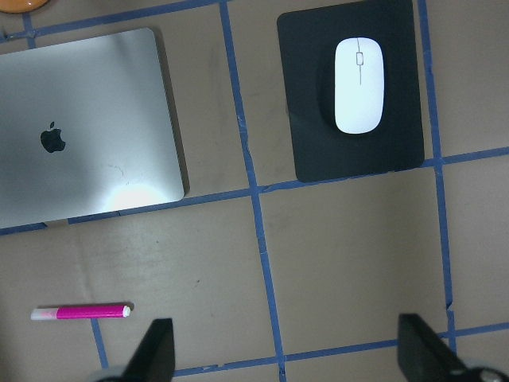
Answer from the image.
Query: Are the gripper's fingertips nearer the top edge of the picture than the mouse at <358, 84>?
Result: No.
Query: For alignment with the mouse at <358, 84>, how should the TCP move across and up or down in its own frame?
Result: Move 11 cm to the right and 15 cm up.
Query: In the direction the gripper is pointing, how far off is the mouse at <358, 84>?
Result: Approximately 30 cm.
